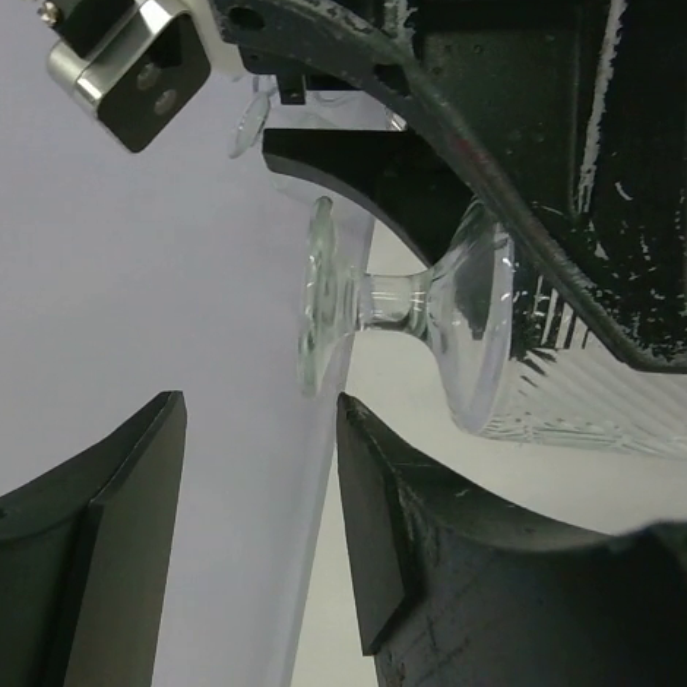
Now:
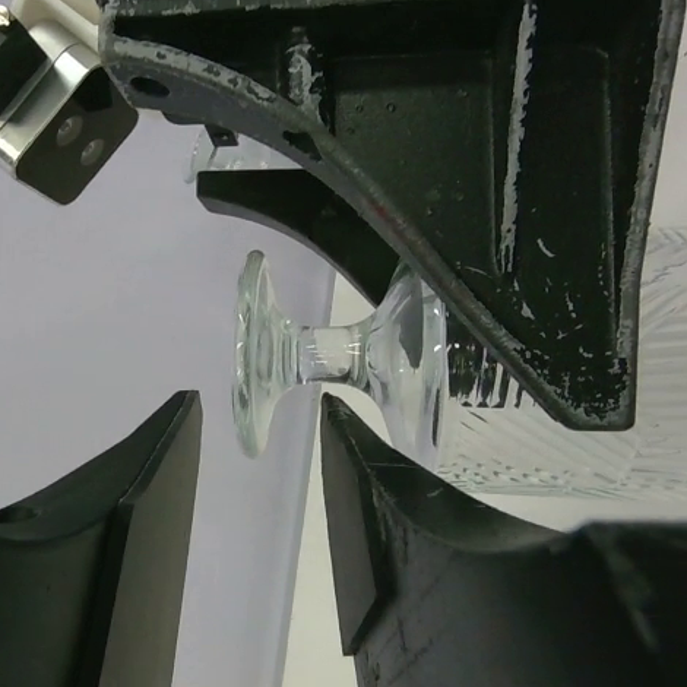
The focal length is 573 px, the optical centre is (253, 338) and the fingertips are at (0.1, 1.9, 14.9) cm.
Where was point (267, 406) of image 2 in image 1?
[327, 350]
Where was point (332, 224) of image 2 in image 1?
[393, 185]
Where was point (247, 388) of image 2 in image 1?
[315, 329]
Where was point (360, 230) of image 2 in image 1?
[420, 190]
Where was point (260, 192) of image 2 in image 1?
[323, 152]
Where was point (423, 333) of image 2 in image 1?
[492, 279]
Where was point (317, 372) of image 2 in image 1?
[376, 318]
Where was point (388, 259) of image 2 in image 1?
[448, 219]
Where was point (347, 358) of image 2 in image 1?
[406, 305]
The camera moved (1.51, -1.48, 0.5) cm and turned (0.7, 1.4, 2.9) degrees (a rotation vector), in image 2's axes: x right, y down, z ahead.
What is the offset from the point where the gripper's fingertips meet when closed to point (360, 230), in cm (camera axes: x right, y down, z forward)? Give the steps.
Match in image 1: (420, 190)
Lens distortion: small
Corrected for the turn = (420, 190) rotated by (-0.7, -1.4, -2.9) degrees = (397, 191)
Disparity in y = 191 - 230 = -39 px
Pixels from centre = 191 - 338 = -147 px
Depth = (focal length * move down - pixels from centre * move ahead) / disparity = (573 * (-1.48) - (-147) * 0.5) / (-39) = (-848.04 - (-73.5)) / (-39) = -774.54 / (-39) = 19.9 cm
Right of the camera = (x - centre x) * depth / focal length = (360 - 253) * 19.9 / 573 = 3.7 cm
Down from the camera = (y - centre y) * depth / focal length = (230 - 338) * 19.9 / 573 = -3.8 cm
Offset = (right, down, depth) - fingertips = (3.7, -3.8, 19.9) - (0.1, 1.9, 14.9) = (3.6, -5.7, 5.0) cm
Between the fingers? no
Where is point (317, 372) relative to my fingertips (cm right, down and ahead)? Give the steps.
Match in image 1: (376, 318)
Lens distortion: small
Corrected for the turn = (376, 318) rotated by (-0.7, -1.4, -2.9) degrees = (360, 319)
Disparity in y = 319 - 372 = -53 px
Pixels from centre = 319 - 338 = -19 px
Depth = (focal length * move down - pixels from centre * move ahead) / disparity = (573 * (-1.48) - (-19) * 0.5) / (-53) = (-848.04 - (-9.5)) / (-53) = -838.54 / (-53) = 15.8 cm
Right of the camera = (x - centre x) * depth / focal length = (317 - 253) * 15.8 / 573 = 1.8 cm
Down from the camera = (y - centre y) * depth / focal length = (372 - 338) * 15.8 / 573 = 0.9 cm
Offset = (right, down, depth) - fingertips = (1.8, 0.9, 15.8) - (0.1, 1.9, 14.9) = (1.7, -1.0, 0.9) cm
Between the fingers? maybe
